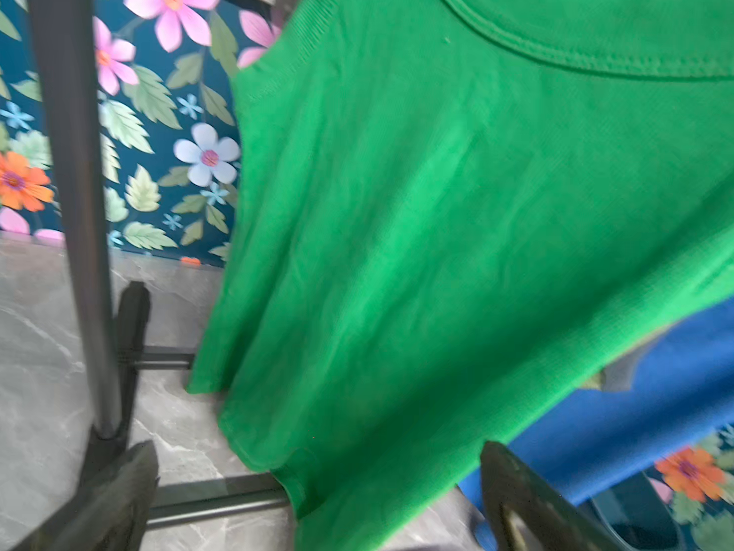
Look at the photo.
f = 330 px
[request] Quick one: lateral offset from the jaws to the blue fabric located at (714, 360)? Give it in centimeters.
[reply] For the fingers to line up with the blue fabric located at (714, 360), the hand should shift 31.7 cm to the right.
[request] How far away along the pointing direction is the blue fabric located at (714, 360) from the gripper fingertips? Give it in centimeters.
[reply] The approach depth from the fingertips to the blue fabric located at (714, 360) is about 14.6 cm.
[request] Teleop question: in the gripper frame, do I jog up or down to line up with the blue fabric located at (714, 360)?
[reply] To aim directly at the blue fabric located at (714, 360), the end effector must shift, in its own frame, down.
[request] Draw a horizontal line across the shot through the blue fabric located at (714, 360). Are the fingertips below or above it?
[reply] In the shot, the fingertips are below the blue fabric located at (714, 360).
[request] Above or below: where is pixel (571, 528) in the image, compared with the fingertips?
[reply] In the image, pixel (571, 528) is below the fingertips.
